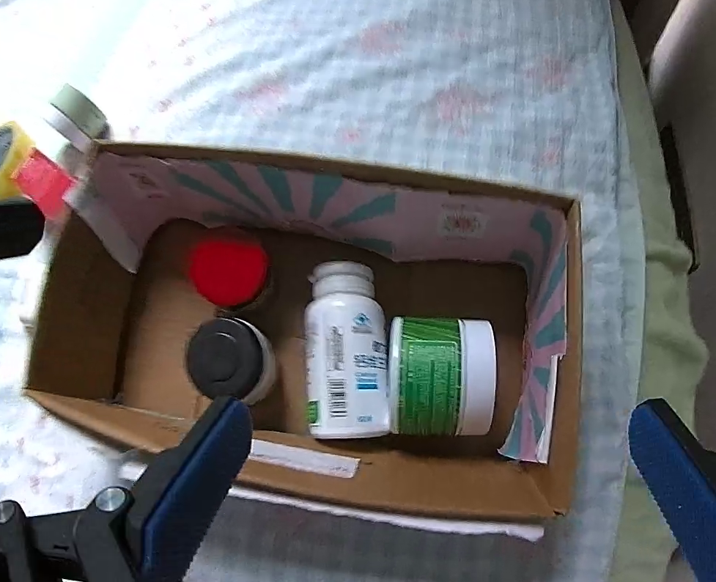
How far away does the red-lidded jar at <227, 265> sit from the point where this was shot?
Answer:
0.311 m.
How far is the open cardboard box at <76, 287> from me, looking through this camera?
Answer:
0.281 m.
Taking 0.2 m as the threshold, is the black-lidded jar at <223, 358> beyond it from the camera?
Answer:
Yes.
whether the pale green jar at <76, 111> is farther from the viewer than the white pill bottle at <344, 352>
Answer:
Yes.
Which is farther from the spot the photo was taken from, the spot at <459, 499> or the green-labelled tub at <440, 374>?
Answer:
The green-labelled tub at <440, 374>.
